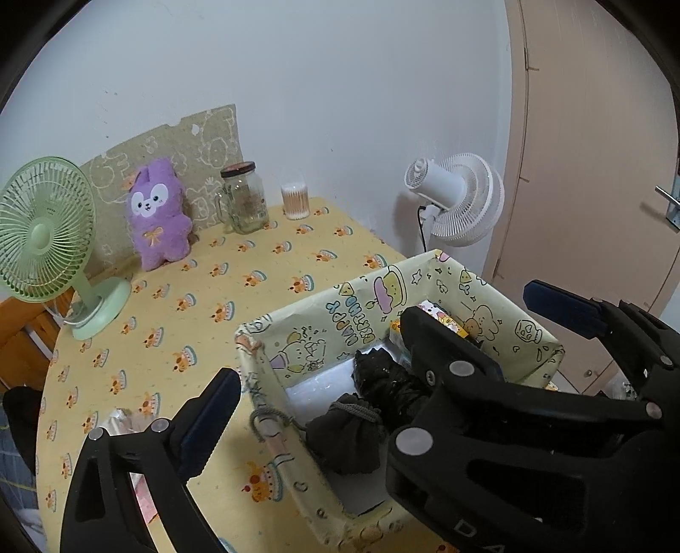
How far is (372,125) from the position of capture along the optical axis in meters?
0.603

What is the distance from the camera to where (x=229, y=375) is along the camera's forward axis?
10.1 cm

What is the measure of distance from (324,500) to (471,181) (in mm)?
745

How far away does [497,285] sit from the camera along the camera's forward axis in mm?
1196

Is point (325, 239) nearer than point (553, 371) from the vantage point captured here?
No

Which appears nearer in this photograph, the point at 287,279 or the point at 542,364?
the point at 542,364

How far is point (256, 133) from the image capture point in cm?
48.9

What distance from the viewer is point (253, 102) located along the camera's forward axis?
438 mm

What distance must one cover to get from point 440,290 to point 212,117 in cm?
56.5

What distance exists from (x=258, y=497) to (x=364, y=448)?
10.3cm

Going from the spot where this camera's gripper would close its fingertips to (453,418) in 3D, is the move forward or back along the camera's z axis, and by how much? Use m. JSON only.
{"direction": "back", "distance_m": 0.076}

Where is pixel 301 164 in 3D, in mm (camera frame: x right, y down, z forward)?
(-102, -329, 588)

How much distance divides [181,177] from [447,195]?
0.656 meters

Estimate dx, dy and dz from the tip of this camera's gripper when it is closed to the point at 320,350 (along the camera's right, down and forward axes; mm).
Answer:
(-19, 10, 86)

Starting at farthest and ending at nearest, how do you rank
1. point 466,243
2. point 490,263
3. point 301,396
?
1. point 490,263
2. point 466,243
3. point 301,396

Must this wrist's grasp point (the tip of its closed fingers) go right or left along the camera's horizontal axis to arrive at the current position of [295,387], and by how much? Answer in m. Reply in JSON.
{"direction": "left", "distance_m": 0.043}

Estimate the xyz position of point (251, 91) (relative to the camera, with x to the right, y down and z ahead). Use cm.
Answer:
(-20.1, -45.4, 41.8)

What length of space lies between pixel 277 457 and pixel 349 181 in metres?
0.696

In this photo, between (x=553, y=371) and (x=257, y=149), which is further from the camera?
(x=257, y=149)

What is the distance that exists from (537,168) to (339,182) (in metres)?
0.821

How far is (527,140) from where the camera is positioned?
0.715 meters

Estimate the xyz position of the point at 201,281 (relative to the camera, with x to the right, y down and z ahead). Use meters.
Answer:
(-0.235, -0.026, 0.392)

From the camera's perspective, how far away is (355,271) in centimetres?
38.1

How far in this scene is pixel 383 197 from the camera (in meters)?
0.761

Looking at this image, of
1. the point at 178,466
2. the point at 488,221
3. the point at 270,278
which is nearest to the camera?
the point at 178,466

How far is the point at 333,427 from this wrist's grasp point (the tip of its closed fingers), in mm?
67

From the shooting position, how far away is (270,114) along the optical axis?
47.5 cm
